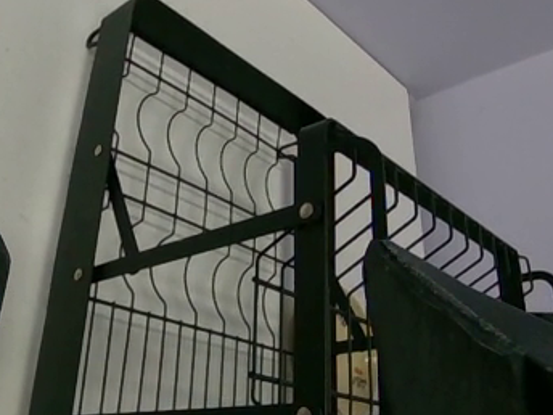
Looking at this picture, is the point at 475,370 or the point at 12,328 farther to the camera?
the point at 12,328

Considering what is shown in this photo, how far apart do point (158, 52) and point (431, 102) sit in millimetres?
668

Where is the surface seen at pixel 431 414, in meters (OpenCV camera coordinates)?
(0.026, 0.034, 0.110)

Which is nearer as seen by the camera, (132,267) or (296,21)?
(132,267)

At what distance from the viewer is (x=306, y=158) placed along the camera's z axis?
327 millimetres

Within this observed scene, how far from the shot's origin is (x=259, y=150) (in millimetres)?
686

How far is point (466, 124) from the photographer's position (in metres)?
1.077

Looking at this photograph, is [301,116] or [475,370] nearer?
[475,370]

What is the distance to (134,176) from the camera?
53.3cm

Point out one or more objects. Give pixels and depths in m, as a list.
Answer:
- rack [195, 316]: 0.561 m

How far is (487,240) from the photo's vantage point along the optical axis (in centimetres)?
48.8

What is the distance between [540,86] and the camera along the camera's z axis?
1021 mm

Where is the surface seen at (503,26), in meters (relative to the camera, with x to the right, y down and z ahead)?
(0.342, -0.274, 0.975)

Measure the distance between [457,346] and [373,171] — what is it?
242mm

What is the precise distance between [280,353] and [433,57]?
24.41 inches

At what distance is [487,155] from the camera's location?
1.040 meters

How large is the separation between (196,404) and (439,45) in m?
0.711

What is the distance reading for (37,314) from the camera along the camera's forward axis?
1.458 ft
